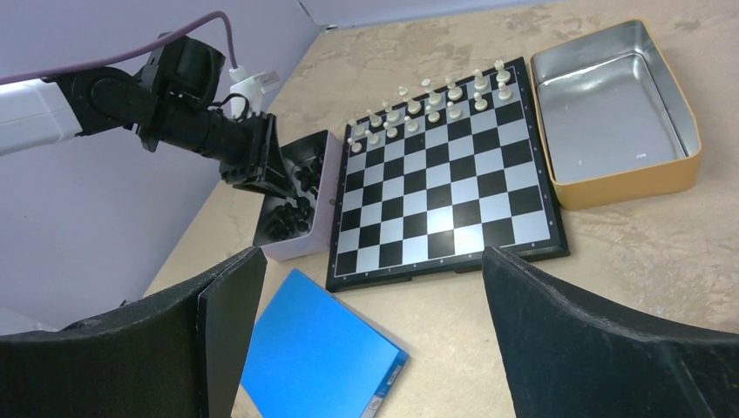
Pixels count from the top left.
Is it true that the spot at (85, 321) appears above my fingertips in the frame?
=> No.
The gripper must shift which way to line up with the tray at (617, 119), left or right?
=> Right.
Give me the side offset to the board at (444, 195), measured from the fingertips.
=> Right by 82 mm.
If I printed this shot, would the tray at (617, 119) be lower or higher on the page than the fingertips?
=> Higher.
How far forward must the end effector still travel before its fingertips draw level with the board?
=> 217 mm.
